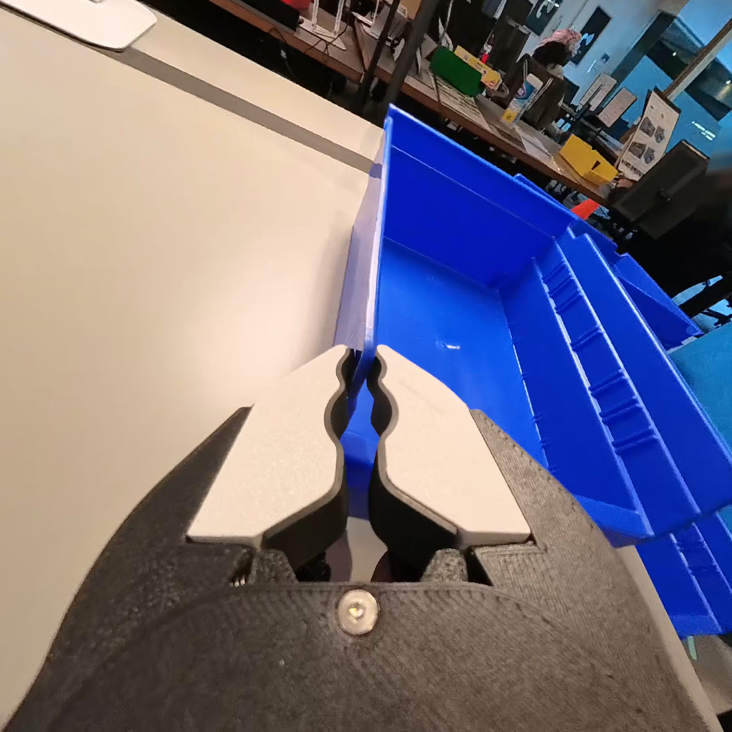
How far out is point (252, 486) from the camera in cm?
7.2

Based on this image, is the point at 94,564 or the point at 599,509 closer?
the point at 94,564

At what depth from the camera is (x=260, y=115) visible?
1.342 ft

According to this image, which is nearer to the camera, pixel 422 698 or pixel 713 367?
pixel 422 698

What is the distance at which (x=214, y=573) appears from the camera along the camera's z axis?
0.188 ft

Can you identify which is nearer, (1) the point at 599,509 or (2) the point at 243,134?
(1) the point at 599,509

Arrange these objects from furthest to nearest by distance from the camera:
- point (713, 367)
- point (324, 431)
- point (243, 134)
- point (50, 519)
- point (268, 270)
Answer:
point (713, 367) > point (243, 134) > point (268, 270) > point (50, 519) > point (324, 431)

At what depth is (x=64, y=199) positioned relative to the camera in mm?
220

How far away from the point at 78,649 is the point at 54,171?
0.297 metres

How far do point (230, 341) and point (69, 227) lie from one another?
0.387 ft

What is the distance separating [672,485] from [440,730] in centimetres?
22.9

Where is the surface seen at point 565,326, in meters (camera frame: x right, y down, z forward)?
(0.175, -0.034, 0.306)

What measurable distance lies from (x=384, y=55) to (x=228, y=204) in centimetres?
173.7

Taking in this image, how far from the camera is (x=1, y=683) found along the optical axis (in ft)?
0.344

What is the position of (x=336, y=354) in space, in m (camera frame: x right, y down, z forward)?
(-0.010, -0.004, 0.118)

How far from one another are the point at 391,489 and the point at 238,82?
1.791ft

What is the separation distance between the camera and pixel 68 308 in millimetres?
182

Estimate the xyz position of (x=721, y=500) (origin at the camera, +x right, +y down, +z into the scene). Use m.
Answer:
(0.182, 0.069, 0.177)

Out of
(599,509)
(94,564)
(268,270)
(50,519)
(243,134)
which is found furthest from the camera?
(243,134)

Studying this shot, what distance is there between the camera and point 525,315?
1.155 ft

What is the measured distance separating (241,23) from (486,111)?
3.948 feet

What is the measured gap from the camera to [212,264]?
243 millimetres

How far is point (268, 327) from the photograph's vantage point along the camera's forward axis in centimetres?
23.3
